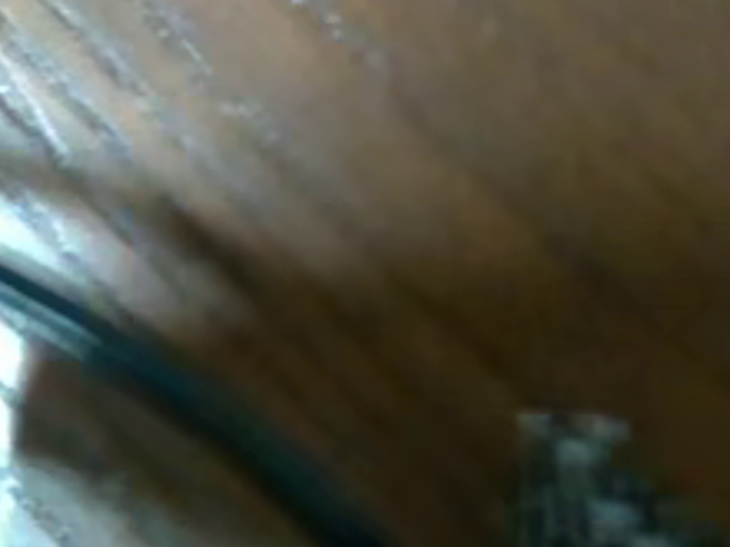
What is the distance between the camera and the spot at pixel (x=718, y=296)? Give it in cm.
10.0 cm.
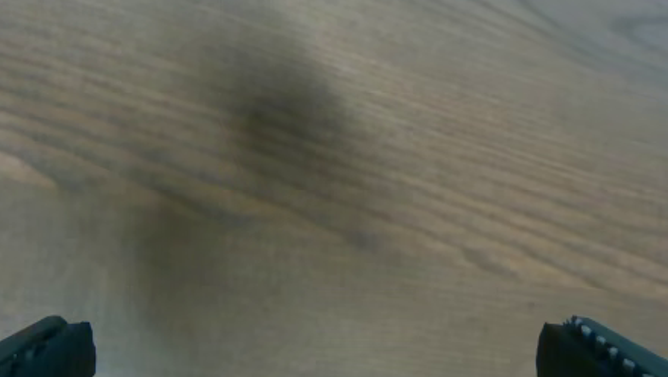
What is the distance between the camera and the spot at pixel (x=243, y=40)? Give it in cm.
32.1 cm.
